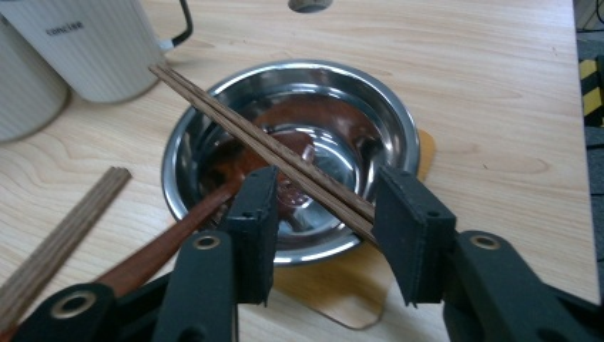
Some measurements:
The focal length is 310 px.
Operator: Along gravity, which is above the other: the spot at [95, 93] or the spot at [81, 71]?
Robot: the spot at [81, 71]
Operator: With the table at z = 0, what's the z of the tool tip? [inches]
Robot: 3.1 in
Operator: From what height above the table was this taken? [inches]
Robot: 6.9 in
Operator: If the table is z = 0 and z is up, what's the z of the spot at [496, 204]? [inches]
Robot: 0.0 in
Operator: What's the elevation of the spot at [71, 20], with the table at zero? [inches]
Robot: 3.0 in
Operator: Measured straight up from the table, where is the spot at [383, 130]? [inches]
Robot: 1.5 in
